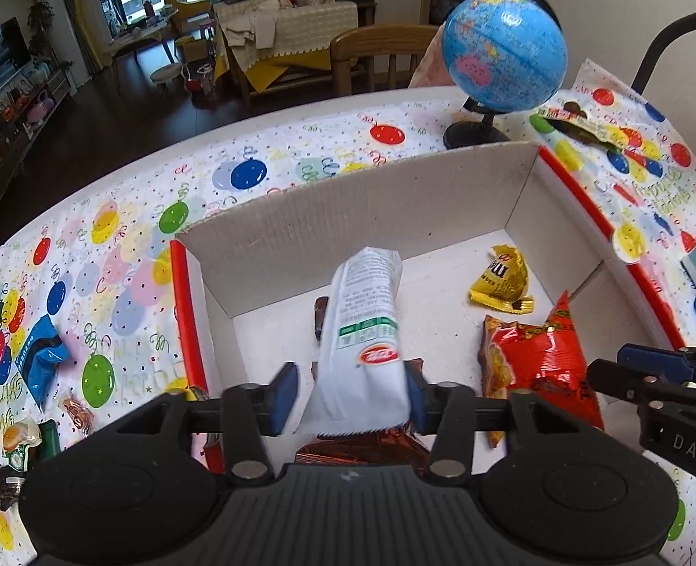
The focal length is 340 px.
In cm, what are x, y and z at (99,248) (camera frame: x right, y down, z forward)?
(-28.9, -4.1, 31.5)

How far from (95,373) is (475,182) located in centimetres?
36.9

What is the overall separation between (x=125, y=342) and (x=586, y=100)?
77.0 cm

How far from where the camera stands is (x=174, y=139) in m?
1.673

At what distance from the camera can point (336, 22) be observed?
1.370 m

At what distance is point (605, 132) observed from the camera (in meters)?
0.370

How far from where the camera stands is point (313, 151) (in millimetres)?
376

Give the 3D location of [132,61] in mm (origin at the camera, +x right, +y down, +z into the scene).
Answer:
(-2485, -2579, 2673)

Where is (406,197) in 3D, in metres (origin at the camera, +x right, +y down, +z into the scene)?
(0.041, -0.060, 0.230)

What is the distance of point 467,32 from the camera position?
0.234 meters

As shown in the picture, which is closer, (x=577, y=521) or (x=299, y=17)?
(x=577, y=521)

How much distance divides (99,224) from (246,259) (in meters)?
0.274

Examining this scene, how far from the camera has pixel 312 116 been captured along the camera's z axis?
41.9cm

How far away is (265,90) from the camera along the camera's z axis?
1618 millimetres

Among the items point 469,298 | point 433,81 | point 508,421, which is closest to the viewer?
point 508,421

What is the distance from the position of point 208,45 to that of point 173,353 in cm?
273.8

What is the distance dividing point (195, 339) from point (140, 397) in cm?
14.3

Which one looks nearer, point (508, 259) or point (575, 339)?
point (575, 339)

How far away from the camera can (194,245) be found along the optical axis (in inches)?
7.52

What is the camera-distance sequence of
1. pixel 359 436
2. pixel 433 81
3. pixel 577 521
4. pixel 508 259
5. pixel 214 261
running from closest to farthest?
1. pixel 577 521
2. pixel 359 436
3. pixel 214 261
4. pixel 508 259
5. pixel 433 81

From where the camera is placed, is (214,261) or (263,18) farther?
(263,18)

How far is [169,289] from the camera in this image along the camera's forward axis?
284mm

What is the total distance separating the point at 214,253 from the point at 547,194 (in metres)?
0.254
